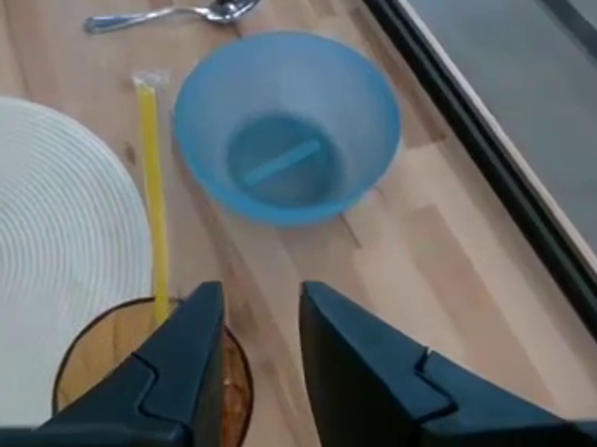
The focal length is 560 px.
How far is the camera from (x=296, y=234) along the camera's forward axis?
457mm

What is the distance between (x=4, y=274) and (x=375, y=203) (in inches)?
12.00

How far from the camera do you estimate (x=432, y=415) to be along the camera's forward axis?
0.210 ft

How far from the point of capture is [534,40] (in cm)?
173.5

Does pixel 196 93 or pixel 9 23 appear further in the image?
pixel 9 23

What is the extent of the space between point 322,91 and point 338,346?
42.7cm

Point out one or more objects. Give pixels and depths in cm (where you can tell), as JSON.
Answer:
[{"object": "amber glass", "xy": [81, 373]}, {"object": "bowl", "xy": [284, 124], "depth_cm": 50.6}, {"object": "yellow straw", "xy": [150, 188], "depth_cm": 46.1}]

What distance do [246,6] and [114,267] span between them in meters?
0.305

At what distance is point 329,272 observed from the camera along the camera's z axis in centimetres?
44.5

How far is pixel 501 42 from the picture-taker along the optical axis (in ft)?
5.647

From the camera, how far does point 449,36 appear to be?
5.616ft

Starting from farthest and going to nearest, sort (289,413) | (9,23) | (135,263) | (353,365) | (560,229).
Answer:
(9,23)
(560,229)
(135,263)
(289,413)
(353,365)

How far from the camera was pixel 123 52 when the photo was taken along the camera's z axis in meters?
0.527

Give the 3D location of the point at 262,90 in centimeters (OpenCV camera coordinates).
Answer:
(-3.3, -11.8, 49.6)

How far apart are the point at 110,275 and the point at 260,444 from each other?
0.167 metres

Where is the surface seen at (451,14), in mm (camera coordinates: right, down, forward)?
(454, -632, 1758)

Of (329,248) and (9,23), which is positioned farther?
(9,23)

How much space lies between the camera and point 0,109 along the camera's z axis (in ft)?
1.581
